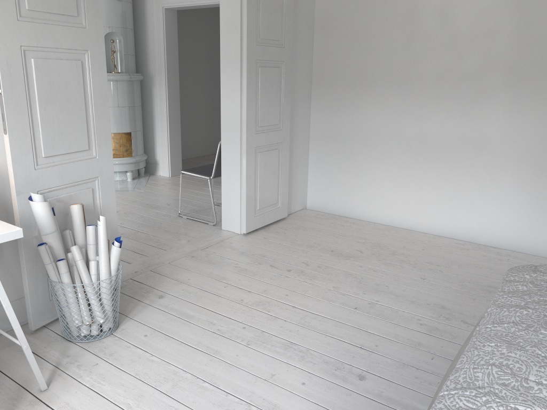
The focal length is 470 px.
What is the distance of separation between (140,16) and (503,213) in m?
4.88

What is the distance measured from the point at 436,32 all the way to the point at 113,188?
291 centimetres

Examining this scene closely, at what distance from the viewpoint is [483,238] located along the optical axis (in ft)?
13.5

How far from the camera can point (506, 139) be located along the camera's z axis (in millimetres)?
3844

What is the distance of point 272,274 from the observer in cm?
338

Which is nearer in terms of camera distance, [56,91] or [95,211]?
[56,91]

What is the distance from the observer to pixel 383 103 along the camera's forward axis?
172 inches

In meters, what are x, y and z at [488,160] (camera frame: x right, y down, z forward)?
(1.80, -0.35, 3.96)

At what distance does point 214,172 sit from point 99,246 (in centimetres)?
192

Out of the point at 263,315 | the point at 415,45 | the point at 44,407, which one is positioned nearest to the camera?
the point at 44,407

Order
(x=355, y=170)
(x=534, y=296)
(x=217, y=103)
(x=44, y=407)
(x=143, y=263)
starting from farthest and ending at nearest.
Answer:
(x=217, y=103) > (x=355, y=170) > (x=143, y=263) > (x=44, y=407) > (x=534, y=296)

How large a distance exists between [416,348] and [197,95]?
6.11 metres

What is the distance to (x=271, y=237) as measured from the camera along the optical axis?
4.14 m

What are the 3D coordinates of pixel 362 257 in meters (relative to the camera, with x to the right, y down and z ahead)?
(0.70, 0.43, 3.73)

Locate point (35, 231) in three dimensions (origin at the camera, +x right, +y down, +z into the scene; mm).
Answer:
(-1244, 147, 2476)

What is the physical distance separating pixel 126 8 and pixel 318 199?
329cm

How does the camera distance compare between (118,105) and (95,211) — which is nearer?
(95,211)

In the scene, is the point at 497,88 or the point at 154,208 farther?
the point at 154,208

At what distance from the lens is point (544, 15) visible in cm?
353

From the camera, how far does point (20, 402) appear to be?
204cm

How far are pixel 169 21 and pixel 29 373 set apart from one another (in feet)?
15.9

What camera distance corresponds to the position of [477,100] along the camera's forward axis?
3.91 metres

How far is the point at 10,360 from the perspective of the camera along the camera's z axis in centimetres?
233
